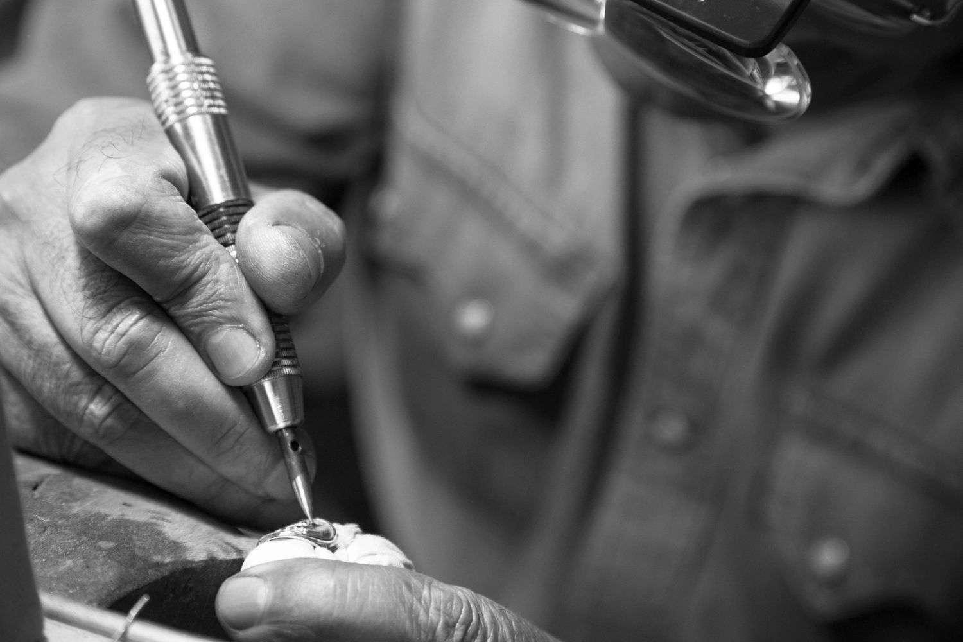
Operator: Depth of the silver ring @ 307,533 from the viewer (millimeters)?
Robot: 321 mm.
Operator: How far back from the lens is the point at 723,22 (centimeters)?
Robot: I'd say 32.6 cm.
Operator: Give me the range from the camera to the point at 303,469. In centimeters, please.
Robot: It's about 33.7 cm away.
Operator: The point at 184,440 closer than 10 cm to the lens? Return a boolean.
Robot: false
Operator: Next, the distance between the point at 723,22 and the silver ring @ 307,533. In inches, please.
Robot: It comes to 6.2 in.
